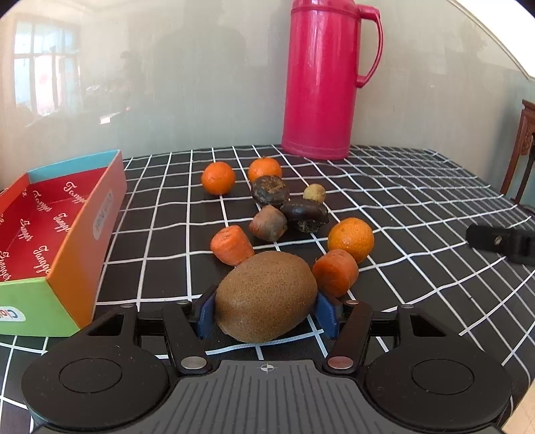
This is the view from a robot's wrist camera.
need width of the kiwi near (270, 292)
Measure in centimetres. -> 5.8
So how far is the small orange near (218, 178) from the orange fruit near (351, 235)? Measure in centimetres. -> 16.2
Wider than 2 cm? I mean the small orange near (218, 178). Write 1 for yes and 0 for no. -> 1
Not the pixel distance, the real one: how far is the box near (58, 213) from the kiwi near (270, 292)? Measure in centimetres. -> 30.5
